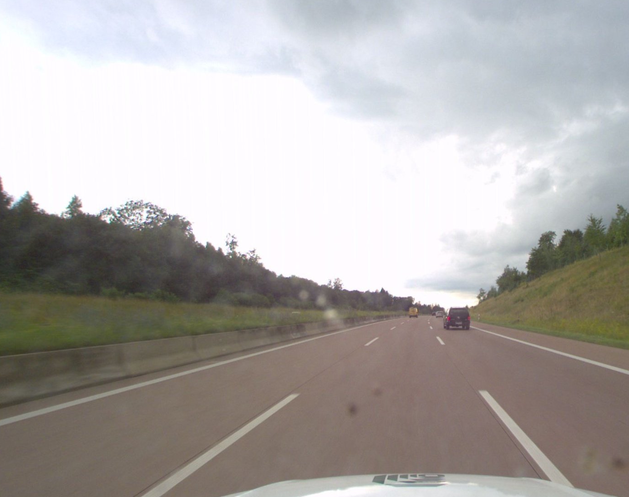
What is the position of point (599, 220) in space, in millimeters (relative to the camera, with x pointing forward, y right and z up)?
(55093, 39176, 4205)

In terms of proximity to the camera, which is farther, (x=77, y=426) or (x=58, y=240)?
(x=58, y=240)

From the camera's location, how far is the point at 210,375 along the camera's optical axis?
11155 mm

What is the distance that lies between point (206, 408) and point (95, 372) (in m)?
4.47

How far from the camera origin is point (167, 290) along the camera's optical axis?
77.5 m

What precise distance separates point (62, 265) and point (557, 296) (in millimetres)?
63971

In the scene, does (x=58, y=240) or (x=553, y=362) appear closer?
(x=553, y=362)

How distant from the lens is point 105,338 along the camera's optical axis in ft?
37.6

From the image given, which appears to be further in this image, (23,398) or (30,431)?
(23,398)

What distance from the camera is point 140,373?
1179 cm

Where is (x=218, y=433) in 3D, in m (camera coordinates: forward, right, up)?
(5.51, -1.13, -2.26)

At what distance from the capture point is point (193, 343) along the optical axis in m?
14.8

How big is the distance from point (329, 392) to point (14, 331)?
690cm

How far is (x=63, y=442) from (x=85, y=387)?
182 inches

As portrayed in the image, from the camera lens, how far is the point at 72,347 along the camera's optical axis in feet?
33.7

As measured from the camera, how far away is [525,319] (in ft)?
135

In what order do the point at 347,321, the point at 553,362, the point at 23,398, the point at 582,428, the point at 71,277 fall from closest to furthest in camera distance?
1. the point at 582,428
2. the point at 23,398
3. the point at 553,362
4. the point at 347,321
5. the point at 71,277

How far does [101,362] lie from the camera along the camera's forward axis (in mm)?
10786

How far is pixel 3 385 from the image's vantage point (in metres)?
8.47

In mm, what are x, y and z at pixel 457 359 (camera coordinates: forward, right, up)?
(12440, 4343, -3289)

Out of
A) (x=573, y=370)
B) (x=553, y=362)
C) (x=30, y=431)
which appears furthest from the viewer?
(x=553, y=362)

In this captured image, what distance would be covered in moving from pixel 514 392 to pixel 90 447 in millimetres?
6335

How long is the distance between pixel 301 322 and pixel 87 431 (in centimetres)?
2211
